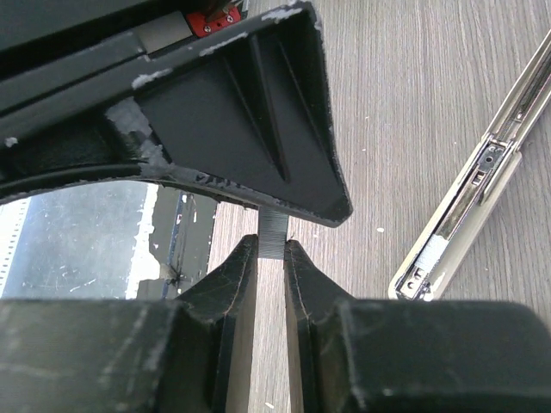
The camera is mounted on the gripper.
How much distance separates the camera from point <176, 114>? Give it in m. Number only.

0.090

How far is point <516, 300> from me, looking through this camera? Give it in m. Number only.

0.235

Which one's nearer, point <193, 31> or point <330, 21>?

point <193, 31>

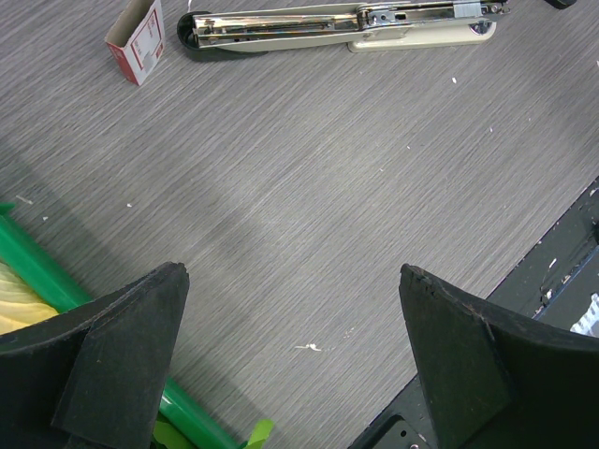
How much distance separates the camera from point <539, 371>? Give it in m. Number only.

0.065

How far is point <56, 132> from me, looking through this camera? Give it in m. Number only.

0.256

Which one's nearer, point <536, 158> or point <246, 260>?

point <246, 260>

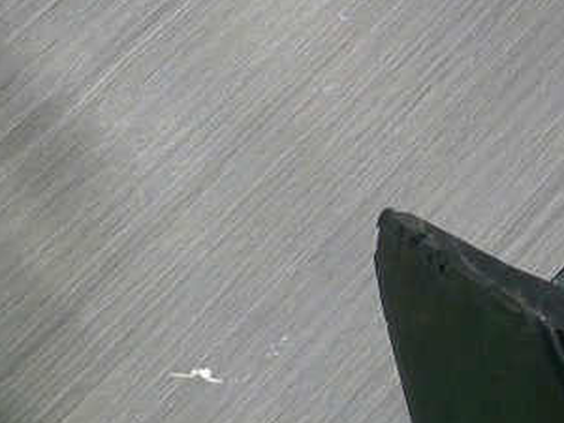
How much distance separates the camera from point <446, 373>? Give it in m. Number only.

0.120

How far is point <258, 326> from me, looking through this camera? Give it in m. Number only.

0.334

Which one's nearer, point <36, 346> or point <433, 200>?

point <36, 346>

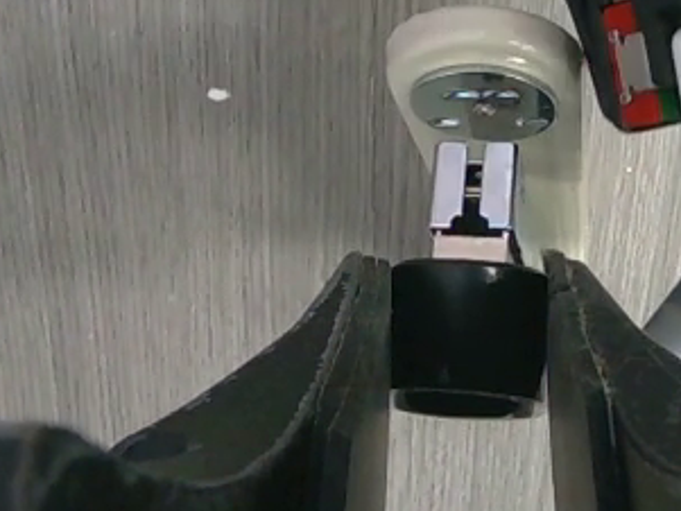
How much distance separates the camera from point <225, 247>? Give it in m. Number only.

0.264

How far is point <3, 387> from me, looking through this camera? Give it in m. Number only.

0.268

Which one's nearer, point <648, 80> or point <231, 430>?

point <231, 430>

